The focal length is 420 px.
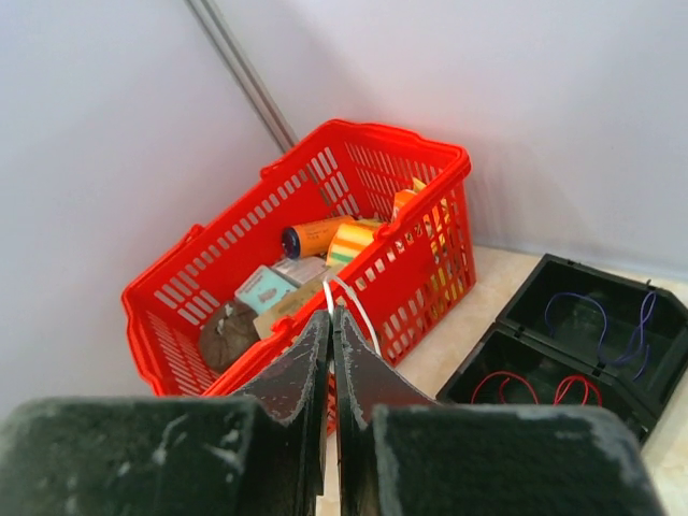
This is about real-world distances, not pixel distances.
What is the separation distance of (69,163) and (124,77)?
0.147 m

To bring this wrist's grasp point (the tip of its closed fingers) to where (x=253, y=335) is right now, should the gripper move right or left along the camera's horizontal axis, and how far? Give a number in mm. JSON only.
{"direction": "left", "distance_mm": 129}

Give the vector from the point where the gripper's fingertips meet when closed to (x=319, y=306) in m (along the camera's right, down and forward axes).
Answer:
(-0.021, 0.027, 0.287)

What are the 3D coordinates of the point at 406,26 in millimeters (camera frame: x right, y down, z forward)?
(76, -283, 503)

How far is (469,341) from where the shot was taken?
1.965 ft

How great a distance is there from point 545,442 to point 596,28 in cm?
48.3

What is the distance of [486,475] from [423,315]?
574 mm

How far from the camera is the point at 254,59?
27.97 inches

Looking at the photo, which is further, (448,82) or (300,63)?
(300,63)

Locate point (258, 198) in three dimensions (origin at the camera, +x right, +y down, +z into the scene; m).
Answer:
(-0.138, -0.102, 0.682)

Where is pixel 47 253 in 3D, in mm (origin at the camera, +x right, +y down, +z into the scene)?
(-410, -12, 577)

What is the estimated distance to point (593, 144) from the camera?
0.479 m

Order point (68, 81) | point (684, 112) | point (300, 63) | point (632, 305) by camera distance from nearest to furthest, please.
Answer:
point (684, 112) → point (632, 305) → point (68, 81) → point (300, 63)

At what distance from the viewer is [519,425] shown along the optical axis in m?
0.033

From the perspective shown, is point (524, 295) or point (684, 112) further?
point (524, 295)

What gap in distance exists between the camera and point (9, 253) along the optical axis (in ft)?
1.792

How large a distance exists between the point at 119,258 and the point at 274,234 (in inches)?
9.57

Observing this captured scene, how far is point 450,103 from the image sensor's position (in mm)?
553

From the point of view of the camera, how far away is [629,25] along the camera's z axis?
0.375 metres

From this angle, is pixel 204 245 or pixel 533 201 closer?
pixel 533 201

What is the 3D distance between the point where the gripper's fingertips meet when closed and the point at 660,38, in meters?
0.421

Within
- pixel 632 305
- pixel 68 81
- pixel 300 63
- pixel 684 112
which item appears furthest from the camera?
pixel 300 63

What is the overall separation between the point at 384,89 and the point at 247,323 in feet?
1.292

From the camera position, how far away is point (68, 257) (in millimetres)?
595

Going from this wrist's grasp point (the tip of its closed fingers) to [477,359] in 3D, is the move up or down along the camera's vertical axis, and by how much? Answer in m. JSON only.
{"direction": "down", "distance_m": 0.096}

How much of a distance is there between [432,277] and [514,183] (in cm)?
18.2

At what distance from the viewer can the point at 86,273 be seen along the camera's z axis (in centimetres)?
61.6
